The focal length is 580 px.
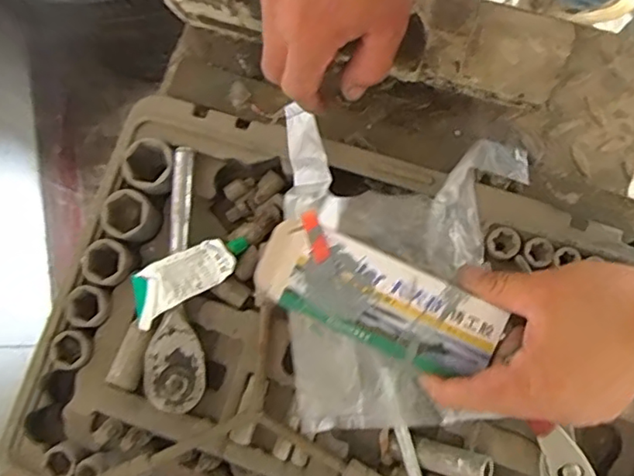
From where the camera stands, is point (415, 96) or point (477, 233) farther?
point (415, 96)

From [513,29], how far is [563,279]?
7.76 inches

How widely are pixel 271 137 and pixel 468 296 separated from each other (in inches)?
7.94

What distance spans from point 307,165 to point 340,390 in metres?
0.173

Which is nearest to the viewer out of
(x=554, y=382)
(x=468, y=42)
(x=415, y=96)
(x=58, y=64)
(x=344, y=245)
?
(x=554, y=382)

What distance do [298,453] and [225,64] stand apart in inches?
13.48

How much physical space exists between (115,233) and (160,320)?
84mm

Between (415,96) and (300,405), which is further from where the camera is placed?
(415,96)

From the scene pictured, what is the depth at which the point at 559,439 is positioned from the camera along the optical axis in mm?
407

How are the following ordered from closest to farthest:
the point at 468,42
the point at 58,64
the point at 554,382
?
the point at 554,382
the point at 468,42
the point at 58,64

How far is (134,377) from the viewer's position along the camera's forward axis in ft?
1.467

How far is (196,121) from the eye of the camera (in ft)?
1.580

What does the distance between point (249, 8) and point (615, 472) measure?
45.9 centimetres

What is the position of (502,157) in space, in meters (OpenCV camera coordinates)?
(0.139, -0.060, 0.436)

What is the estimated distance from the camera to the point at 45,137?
117.6cm

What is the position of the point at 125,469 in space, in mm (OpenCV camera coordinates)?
(-138, 168, 422)

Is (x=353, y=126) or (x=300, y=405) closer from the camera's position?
(x=300, y=405)

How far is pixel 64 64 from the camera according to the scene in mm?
1284

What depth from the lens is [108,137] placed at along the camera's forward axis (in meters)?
1.333

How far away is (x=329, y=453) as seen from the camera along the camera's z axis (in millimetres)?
426

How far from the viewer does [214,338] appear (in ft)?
1.513

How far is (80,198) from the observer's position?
131.2 cm

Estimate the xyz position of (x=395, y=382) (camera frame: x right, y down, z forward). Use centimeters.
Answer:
(5.7, 10.4, 41.9)
